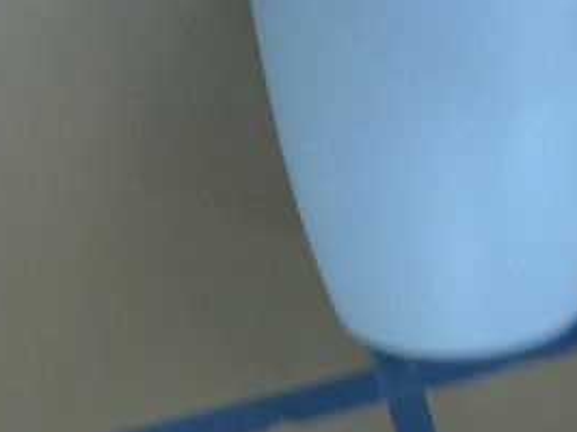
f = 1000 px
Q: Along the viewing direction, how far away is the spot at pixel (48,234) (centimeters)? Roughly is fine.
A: 24 centimeters.
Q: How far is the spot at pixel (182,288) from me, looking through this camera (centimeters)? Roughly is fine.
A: 24 centimeters.
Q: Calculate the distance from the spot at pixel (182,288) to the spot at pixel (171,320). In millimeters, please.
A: 9 millimeters.
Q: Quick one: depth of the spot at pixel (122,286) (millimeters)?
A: 243 millimeters.
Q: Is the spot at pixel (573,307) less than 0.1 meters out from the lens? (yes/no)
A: No.
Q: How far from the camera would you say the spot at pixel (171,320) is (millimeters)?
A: 245 millimeters.
